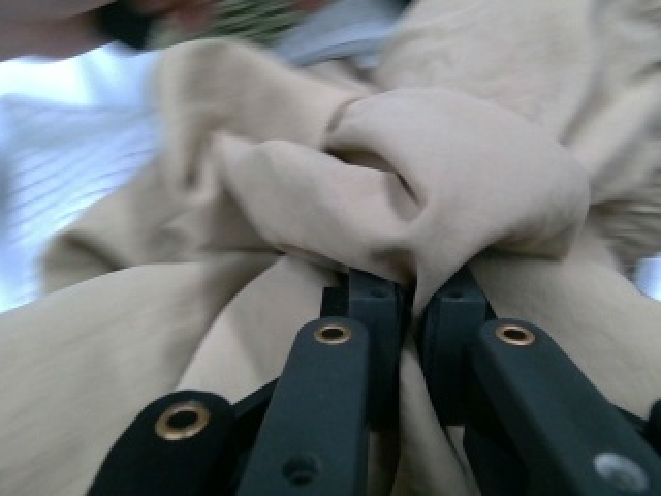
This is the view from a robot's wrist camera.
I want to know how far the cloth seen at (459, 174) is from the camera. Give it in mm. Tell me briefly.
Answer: Roughly 89 millimetres from the viewpoint.
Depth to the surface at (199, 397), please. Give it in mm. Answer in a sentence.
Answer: It's 63 millimetres away.
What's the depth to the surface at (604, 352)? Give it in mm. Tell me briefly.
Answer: 88 millimetres, roughly.
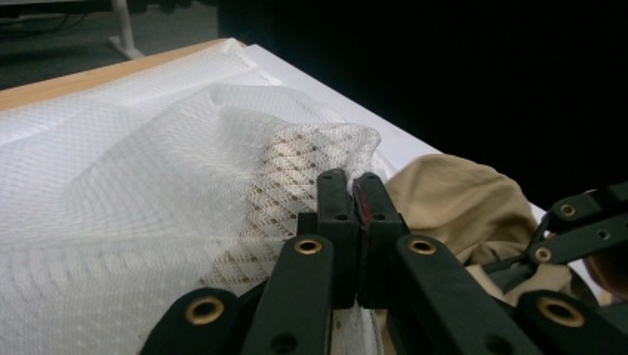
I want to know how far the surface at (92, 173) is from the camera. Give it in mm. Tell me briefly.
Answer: Roughly 254 millimetres from the viewpoint.
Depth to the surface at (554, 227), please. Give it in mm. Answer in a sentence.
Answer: It's 150 millimetres away.
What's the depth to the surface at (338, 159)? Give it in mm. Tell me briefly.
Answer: 146 millimetres, roughly.
